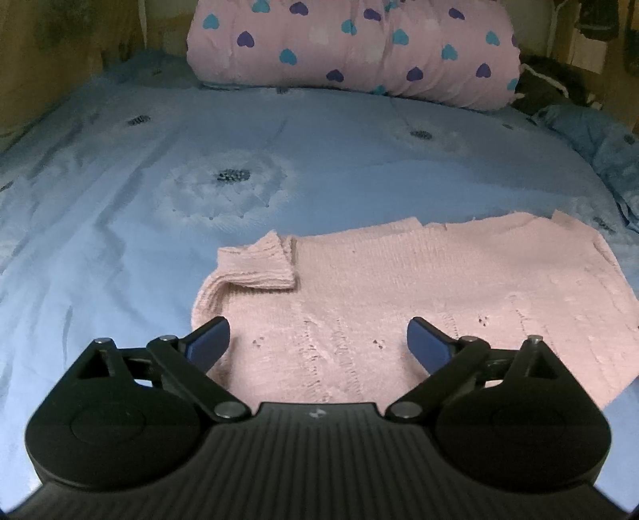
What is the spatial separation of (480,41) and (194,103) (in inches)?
28.07

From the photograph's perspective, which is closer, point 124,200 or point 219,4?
point 124,200

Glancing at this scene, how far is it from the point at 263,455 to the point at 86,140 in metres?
0.711

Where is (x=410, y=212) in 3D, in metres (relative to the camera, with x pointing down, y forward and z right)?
(-0.043, 0.321, 0.101)

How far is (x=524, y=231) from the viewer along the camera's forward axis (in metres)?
0.294

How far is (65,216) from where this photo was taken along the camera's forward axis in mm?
292

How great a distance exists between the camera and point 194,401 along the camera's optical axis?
0.207ft

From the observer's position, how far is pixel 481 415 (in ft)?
0.171

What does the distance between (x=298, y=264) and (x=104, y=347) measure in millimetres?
166

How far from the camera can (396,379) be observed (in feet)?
0.541

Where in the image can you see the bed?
(159, 199)

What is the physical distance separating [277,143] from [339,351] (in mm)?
356

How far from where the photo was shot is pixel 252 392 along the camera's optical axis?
0.143 m

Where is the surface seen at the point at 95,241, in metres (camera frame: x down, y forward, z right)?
(-0.011, 0.263, -0.249)

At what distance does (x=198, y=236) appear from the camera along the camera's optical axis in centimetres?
27.6

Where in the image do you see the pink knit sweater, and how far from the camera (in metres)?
[419,288], 0.220 metres

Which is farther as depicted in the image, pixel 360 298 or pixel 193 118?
pixel 193 118

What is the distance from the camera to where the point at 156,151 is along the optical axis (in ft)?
1.346

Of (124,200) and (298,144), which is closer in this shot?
(124,200)
